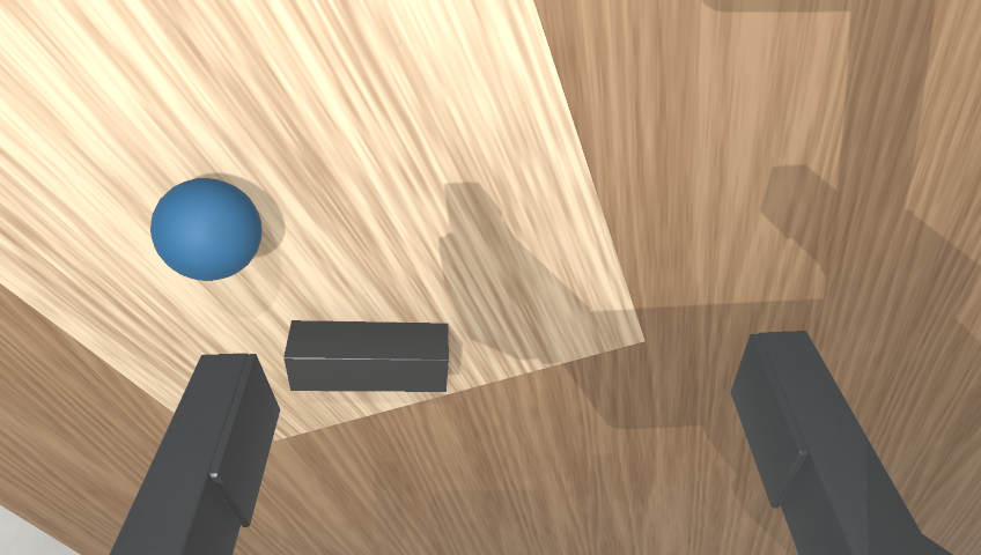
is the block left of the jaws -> Yes
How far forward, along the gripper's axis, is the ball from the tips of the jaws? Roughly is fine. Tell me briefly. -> Roughly 12 cm.
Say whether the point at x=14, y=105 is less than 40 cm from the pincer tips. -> Yes
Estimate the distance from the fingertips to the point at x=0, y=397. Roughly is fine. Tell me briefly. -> 39 cm, roughly.
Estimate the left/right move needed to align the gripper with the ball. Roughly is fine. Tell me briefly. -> 11 cm to the left, approximately.
